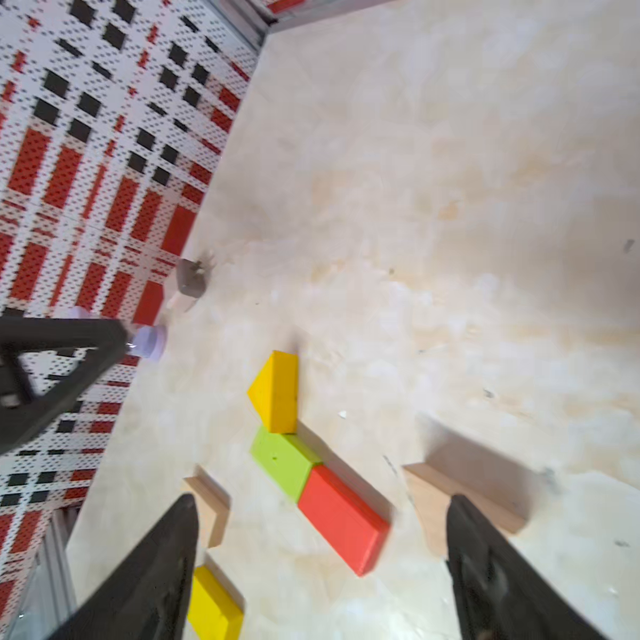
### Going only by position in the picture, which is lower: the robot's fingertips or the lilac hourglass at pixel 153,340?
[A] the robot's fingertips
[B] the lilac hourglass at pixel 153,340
[A]

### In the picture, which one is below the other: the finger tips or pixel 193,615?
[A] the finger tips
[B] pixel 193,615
[B]

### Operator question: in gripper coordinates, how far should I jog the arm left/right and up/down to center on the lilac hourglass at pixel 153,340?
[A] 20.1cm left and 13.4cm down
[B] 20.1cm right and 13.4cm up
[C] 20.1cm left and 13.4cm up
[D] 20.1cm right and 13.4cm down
[A]

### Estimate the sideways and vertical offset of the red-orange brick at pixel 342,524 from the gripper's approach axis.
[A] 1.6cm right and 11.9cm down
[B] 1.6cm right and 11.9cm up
[A]

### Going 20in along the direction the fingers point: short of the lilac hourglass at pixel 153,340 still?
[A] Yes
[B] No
[B]

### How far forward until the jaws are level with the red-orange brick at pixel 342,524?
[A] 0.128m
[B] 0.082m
[B]

